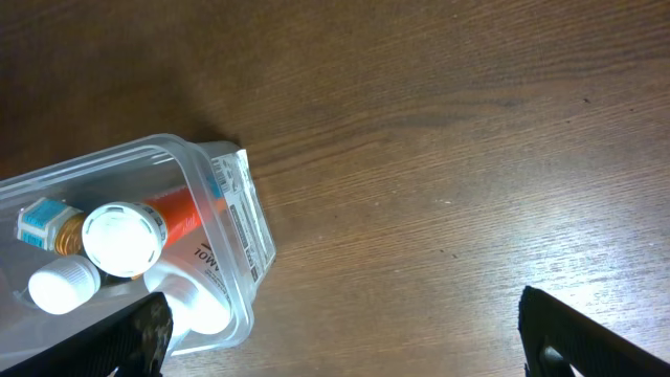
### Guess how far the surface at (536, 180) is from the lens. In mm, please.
256

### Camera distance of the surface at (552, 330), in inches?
2.9

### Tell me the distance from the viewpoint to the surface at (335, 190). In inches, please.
11.0

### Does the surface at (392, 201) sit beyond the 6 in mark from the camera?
yes

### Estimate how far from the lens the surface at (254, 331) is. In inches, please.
12.6

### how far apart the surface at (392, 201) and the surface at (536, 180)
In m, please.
0.110

